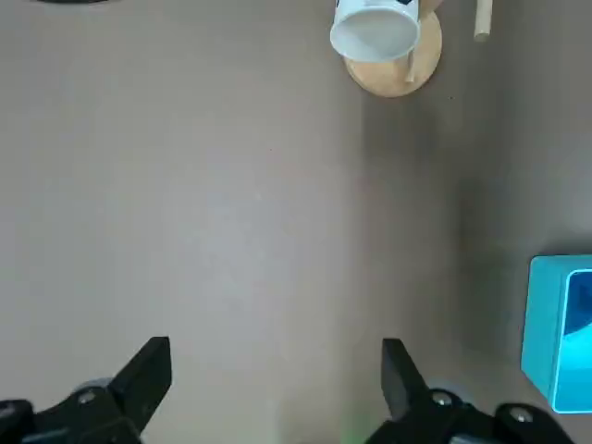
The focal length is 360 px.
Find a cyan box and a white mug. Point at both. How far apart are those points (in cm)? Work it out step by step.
Cyan box: pixel (558, 328), depth ≈ 54.9 cm
White mug: pixel (373, 30), depth ≈ 35.8 cm
Offset in the image plane ≈ 48.3 cm
Depth offset = 54.9 - 35.8 = 19.1 cm
Distance = sqrt(offset in the image plane^2 + depth offset^2) = sqrt(48.3^2 + 19.1^2) = 51.9 cm
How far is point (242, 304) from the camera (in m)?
0.638
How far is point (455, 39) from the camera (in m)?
0.552
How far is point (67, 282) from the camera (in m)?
0.632
